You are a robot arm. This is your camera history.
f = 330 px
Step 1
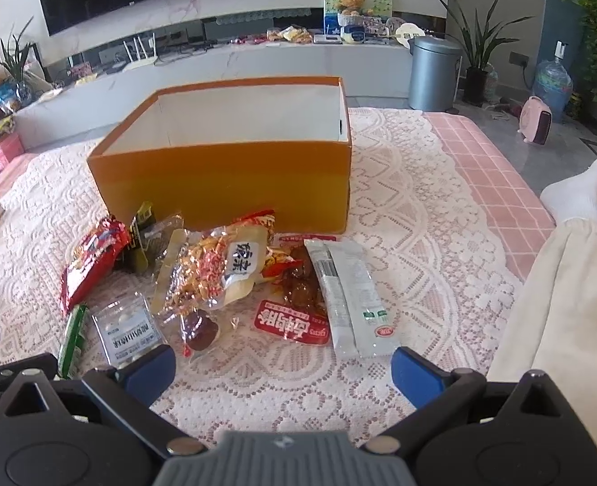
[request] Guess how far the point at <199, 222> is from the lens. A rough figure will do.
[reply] around 379 mm
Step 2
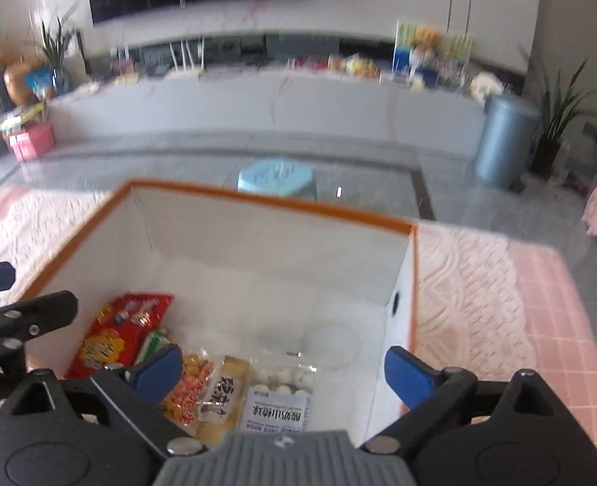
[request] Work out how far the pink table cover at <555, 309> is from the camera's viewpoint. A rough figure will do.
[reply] around 339 mm
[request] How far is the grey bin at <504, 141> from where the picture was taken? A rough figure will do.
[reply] around 1182 mm
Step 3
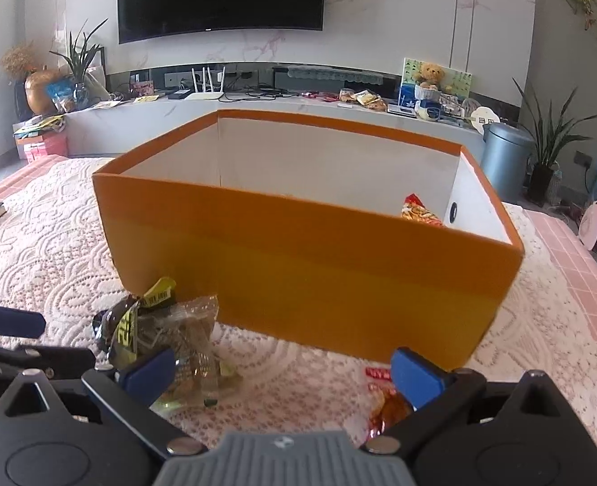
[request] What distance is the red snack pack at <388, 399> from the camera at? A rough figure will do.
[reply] around 190 mm
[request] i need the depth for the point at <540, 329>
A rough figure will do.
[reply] around 262 mm
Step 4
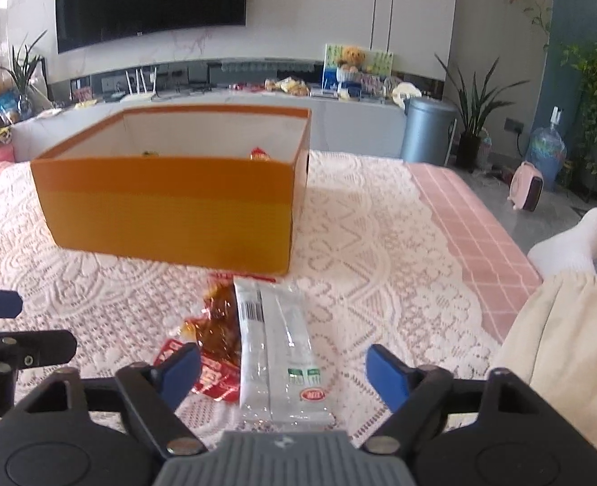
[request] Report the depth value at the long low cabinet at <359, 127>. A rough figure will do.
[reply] around 1676 mm
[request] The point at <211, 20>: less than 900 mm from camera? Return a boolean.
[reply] false
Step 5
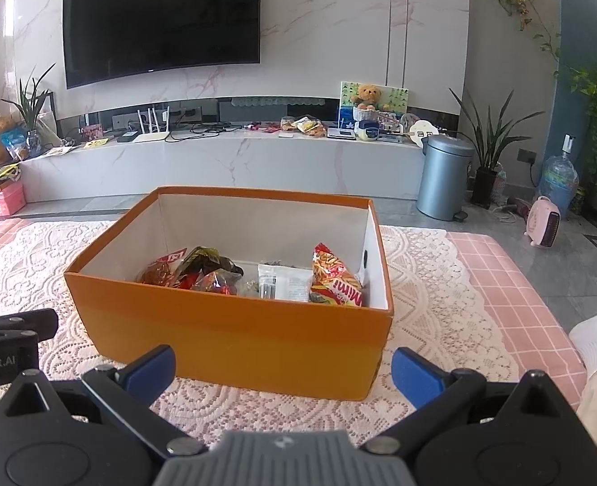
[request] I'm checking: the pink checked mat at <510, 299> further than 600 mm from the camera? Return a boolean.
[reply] false
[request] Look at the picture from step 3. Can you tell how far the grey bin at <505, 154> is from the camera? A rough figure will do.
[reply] around 1284 mm
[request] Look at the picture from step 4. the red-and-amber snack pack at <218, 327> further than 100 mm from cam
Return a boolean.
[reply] true
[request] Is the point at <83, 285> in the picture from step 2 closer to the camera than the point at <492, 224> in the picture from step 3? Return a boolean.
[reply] false
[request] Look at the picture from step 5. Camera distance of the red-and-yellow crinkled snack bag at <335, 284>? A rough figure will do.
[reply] around 355 mm
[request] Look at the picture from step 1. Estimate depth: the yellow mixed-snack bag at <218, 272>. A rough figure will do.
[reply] around 285 mm
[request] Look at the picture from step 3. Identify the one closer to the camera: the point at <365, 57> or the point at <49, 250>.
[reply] the point at <49, 250>
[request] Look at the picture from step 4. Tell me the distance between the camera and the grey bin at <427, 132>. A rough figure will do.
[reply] around 1484 mm
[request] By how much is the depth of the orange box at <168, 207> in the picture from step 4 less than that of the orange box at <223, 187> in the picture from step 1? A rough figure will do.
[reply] 50 mm
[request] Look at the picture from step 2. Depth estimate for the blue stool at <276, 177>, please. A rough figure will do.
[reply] around 1016 mm
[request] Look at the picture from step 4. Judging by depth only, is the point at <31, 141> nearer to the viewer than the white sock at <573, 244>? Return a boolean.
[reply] false
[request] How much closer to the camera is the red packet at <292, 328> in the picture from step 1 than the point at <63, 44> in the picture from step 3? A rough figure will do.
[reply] 1312 mm
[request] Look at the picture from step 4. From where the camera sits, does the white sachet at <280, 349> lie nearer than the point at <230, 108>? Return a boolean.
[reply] true
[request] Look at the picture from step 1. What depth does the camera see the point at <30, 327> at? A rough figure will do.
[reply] around 298 mm
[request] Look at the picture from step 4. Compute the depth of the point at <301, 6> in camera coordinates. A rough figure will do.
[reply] around 1504 mm
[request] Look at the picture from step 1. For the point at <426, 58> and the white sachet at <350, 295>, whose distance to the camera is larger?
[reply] the point at <426, 58>
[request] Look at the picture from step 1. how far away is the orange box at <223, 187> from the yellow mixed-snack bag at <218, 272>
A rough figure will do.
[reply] around 100 mm
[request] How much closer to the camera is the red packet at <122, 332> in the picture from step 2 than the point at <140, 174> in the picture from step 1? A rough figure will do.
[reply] 55 mm
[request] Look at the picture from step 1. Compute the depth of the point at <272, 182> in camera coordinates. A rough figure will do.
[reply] around 332 mm
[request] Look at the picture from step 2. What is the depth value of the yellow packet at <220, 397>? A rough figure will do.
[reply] around 256 mm
